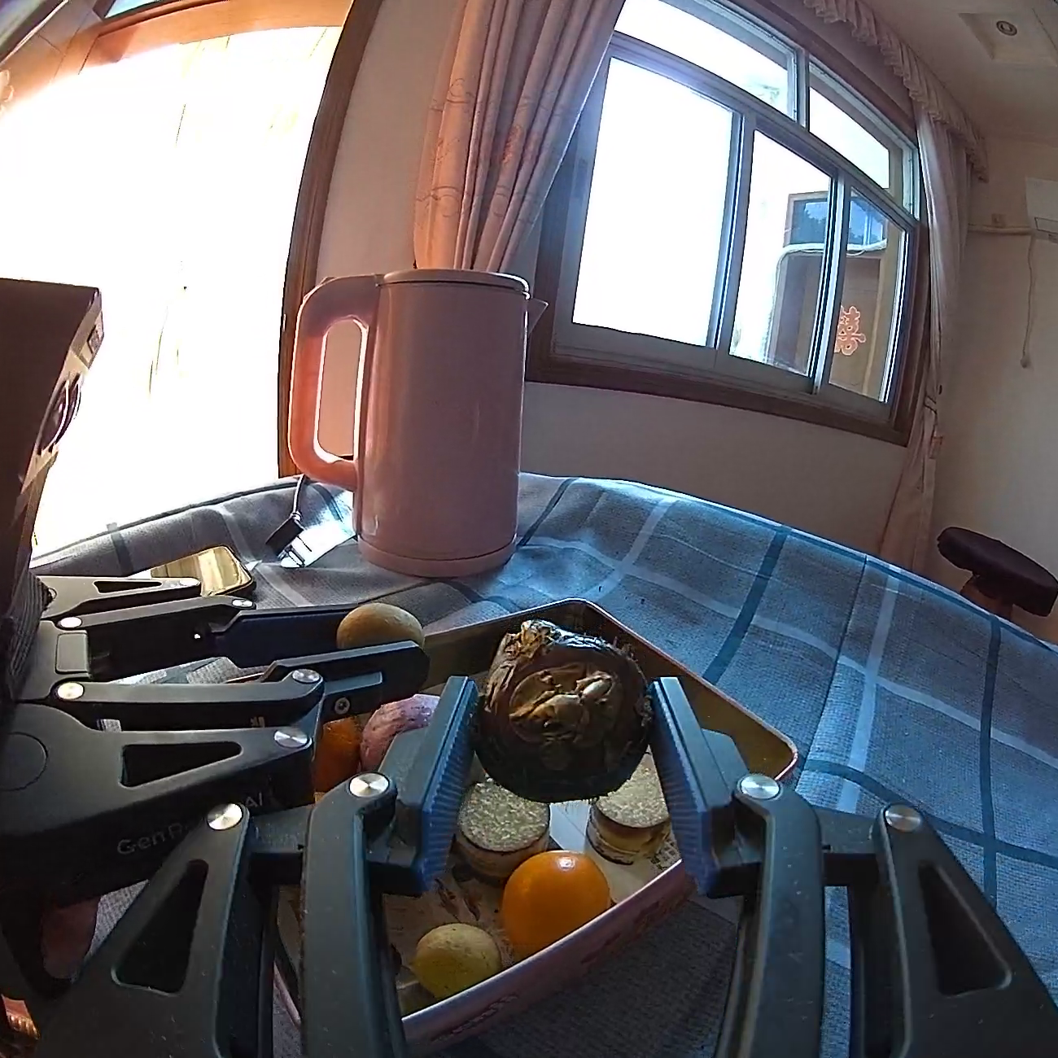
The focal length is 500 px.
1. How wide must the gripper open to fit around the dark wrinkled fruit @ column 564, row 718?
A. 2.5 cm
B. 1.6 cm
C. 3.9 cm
C. 3.9 cm
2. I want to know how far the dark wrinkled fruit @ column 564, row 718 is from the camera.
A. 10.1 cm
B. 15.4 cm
A. 10.1 cm
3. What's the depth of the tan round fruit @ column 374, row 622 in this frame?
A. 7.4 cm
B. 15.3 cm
B. 15.3 cm
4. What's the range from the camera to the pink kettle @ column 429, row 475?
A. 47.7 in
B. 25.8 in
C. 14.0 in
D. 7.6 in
C. 14.0 in
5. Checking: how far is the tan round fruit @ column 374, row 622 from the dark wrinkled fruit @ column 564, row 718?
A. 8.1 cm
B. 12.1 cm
A. 8.1 cm
